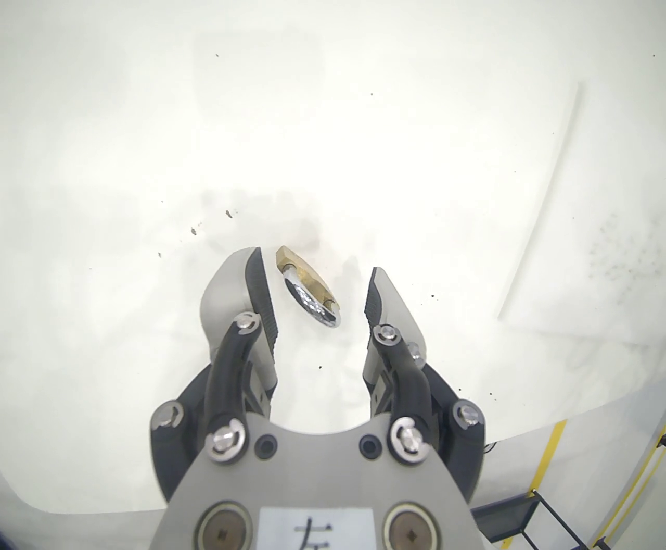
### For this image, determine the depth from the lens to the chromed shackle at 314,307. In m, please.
Close to 0.11 metres.

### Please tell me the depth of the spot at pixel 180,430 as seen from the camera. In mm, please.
I'd say 61 millimetres.

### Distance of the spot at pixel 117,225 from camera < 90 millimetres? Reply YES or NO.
NO

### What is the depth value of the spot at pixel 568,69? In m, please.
Depth: 0.16 metres.

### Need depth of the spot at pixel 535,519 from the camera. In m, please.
Around 1.64 metres.

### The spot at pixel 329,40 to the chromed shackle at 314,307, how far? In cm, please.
Approximately 15 centimetres.

